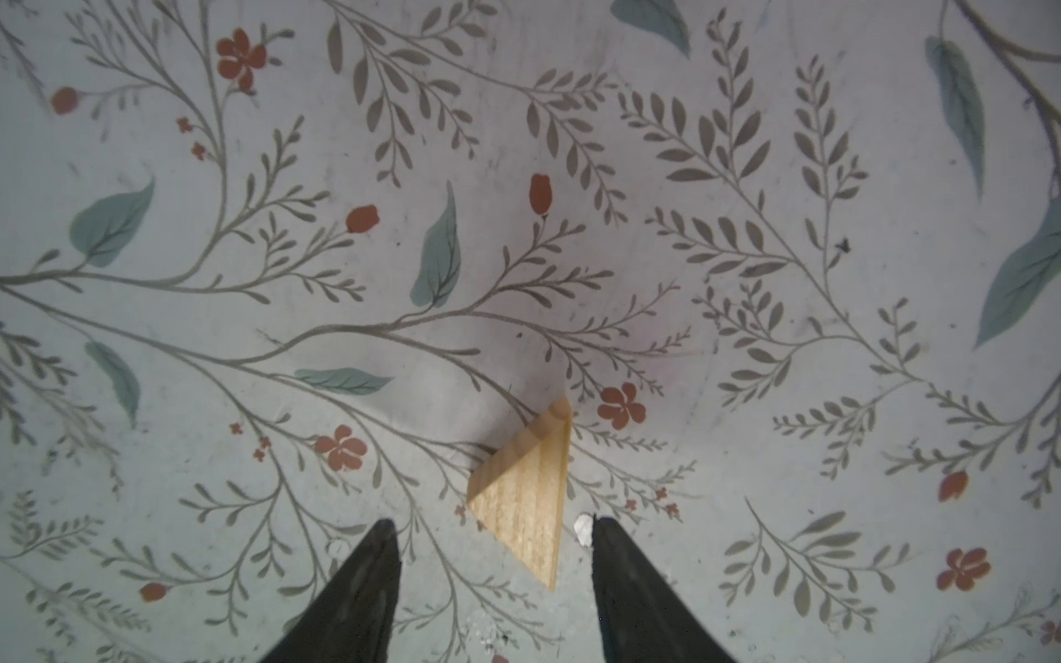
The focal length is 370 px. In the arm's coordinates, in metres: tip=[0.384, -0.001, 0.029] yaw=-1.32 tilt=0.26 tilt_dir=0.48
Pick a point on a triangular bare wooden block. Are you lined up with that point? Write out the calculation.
Triangular bare wooden block: pixel (526, 494)
Where the gripper would land: (499, 505)
Gap right in the image ≈ 0.007 m
Gap up in the image ≈ 0.004 m
Image right, in the arm's axes = (cos(yaw), sin(yaw)) = (cos(-1.32), sin(-1.32)) = (0.248, -0.969)
Image up, in the arm's axes = (-sin(yaw), cos(yaw)) = (0.969, 0.248)
Move = gap right × image right + gap up × image up = 0.007 × (0.248, -0.969) + 0.004 × (0.969, 0.248) = (0.006, -0.006) m
Goal = tip + move = (0.384, -0.001) + (0.006, -0.006) = (0.390, -0.007) m
Distance to move = √(0.006² + (-0.006)²) = 0.008 m
Lined up (within 0.02 m)? 0.008 < 0.02, so yes
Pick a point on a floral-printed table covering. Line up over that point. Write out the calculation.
Floral-printed table covering: pixel (745, 345)
Where the gripper would land: (499, 505)
Gap right in the image ≈ 0.072 m
Gap up in the image ≈ 0.043 m
Image right, in the arm's axes = (cos(yaw), sin(yaw)) = (cos(-1.32), sin(-1.32)) = (0.248, -0.969)
Image up, in the arm's axes = (-sin(yaw), cos(yaw)) = (0.969, 0.248)
Move = gap right × image right + gap up × image up = 0.072 × (0.248, -0.969) + 0.043 × (0.969, 0.248) = (0.060, -0.059) m
Goal = tip + move = (0.384, -0.001) + (0.060, -0.059) = (0.444, -0.060) m
Distance to move = √(0.060² + (-0.059)²) = 0.084 m
Lined up before the move (within 0.02 m)? 0.084 ≥ 0.02, so no
